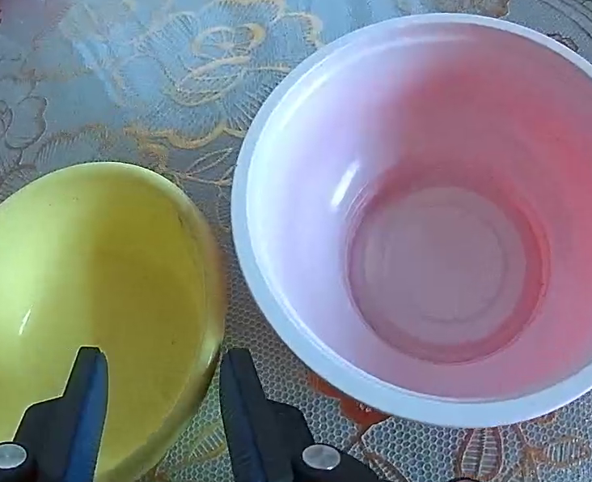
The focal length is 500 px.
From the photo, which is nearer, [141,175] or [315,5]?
[141,175]

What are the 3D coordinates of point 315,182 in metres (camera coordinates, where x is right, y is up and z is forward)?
(0.006, 0.017, 0.146)

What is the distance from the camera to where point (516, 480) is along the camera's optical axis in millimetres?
126

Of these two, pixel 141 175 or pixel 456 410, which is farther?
pixel 141 175

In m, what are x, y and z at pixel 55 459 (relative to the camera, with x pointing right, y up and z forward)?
(-0.039, -0.038, 0.071)

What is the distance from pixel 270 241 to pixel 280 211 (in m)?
0.012

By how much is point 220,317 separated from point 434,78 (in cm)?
9.6

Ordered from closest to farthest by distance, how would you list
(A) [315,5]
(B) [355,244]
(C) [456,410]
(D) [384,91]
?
(C) [456,410] < (D) [384,91] < (B) [355,244] < (A) [315,5]

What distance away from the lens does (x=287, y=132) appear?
0.136 metres

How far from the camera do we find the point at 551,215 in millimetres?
141

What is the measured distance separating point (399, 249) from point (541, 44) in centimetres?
8.1

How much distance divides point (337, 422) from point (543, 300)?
0.074 meters

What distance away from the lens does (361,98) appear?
0.147 m

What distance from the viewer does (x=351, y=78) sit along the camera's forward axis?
14.3 centimetres

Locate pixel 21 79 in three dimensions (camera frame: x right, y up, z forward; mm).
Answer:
(-173, 106, 273)

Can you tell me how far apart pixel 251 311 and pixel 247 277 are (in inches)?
2.26

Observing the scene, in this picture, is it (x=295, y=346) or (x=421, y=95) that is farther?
(x=421, y=95)

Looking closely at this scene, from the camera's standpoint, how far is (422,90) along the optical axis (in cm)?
14.8

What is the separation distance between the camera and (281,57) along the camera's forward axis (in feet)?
0.732

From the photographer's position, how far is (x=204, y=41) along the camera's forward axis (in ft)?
0.796

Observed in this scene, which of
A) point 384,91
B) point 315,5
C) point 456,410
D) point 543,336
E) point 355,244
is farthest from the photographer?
point 315,5

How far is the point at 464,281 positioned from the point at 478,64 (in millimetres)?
67

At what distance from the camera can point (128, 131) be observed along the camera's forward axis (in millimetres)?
224
